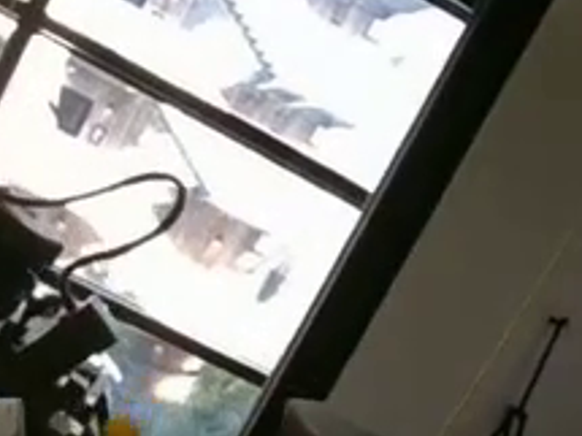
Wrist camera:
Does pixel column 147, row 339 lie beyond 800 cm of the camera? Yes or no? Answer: no
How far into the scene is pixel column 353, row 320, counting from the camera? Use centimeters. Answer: 66
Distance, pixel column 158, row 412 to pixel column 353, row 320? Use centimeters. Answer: 322
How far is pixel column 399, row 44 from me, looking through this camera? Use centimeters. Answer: 376
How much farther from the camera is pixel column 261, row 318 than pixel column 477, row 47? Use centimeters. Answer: 313
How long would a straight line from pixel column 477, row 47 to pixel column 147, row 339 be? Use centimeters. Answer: 316
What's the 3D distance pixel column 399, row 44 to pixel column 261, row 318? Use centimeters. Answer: 123
